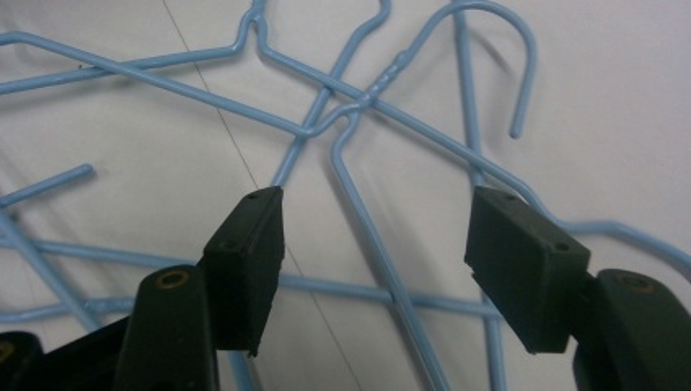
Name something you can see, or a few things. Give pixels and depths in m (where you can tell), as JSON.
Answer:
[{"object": "hook", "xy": [530, 67], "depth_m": 0.162}, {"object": "hanger wire", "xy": [383, 269]}]

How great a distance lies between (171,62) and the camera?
15.7 centimetres

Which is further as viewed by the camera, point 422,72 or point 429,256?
point 422,72

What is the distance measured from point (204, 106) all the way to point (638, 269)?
192mm

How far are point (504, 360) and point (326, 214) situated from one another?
8.7 cm

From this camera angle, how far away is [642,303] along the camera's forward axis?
6.0cm

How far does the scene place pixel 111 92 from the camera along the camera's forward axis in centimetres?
15.5

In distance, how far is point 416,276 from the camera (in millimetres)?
138

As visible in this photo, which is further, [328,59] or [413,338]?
[328,59]

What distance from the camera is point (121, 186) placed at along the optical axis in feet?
0.474

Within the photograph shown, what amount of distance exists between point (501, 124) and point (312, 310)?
11.3 centimetres

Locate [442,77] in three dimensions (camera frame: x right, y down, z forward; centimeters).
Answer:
(4.5, -5.4, 16.1)

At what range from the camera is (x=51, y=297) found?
133mm

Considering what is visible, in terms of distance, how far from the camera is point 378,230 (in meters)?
0.142

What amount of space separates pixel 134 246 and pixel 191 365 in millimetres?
111

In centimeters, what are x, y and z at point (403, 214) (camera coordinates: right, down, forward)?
(2.4, 0.8, 14.4)

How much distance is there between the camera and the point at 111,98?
0.155 m

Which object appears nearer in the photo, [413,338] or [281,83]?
[413,338]
